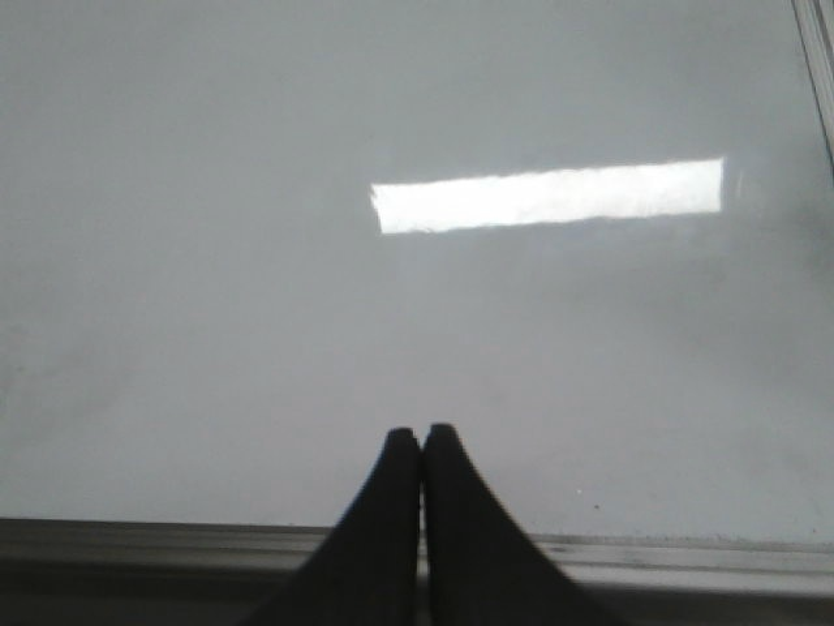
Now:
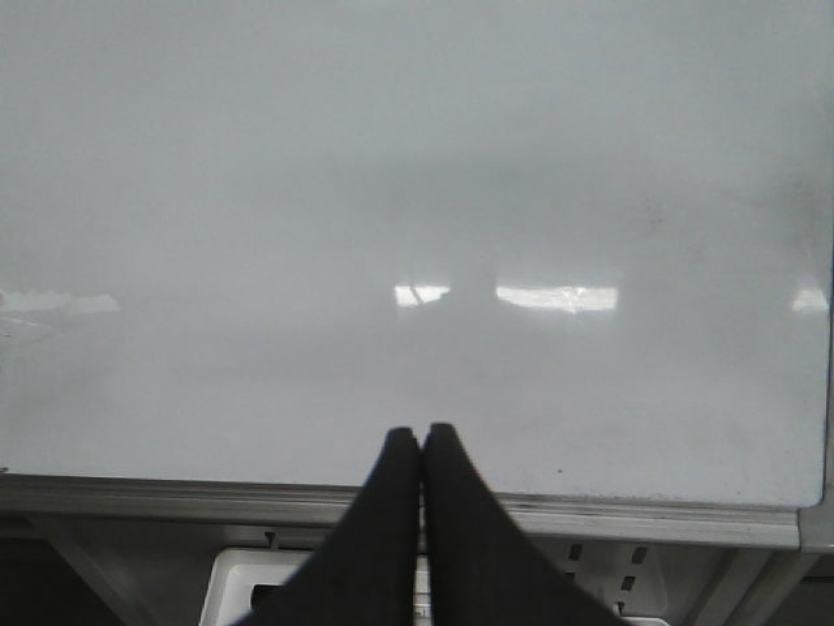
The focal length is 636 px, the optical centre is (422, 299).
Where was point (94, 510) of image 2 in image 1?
[64, 556]
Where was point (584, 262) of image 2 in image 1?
[603, 279]
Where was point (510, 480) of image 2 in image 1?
[539, 518]
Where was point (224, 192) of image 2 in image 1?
[259, 227]
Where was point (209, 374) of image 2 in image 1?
[217, 400]
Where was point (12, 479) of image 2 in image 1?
out of view
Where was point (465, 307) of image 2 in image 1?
[485, 325]
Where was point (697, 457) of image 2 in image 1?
[756, 486]
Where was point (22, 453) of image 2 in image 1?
[5, 491]
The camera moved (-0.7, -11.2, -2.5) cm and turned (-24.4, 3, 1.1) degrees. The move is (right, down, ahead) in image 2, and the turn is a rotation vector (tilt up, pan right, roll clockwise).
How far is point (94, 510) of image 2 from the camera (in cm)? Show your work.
Same point in image 1: (64, 556)
Lens distortion: small
With the camera's turn undone = (64, 556) rotated by (24.4, -3, -1.1) degrees = (50, 282)
Shift in y = 282 - 510 = -228 px
Pixels from centre = 282 - 299 = -17 px
Depth = (focal length * move down - pixels from centre * move ahead) / shift = (636 * (-11.2) - (-17) * (-2.5)) / (-228) = (-7123.2 - 42.5) / (-228) = -7165.7 / (-228) = 31.4 cm
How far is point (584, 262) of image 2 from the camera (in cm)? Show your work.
Same point in image 1: (603, 279)
Lens distortion: small
With the camera's turn undone = (603, 279) rotated by (24.4, -3, -1.1) degrees = (582, -15)
Shift in y = -15 - 262 = -277 px
Pixels from centre = -15 - 299 = -314 px
Depth = (focal length * move down - pixels from centre * move ahead) / shift = (636 * (-11.2) - (-314) * (-2.5)) / (-277) = (-7123.2 - 785) / (-277) = -7908.2 / (-277) = 28.5 cm
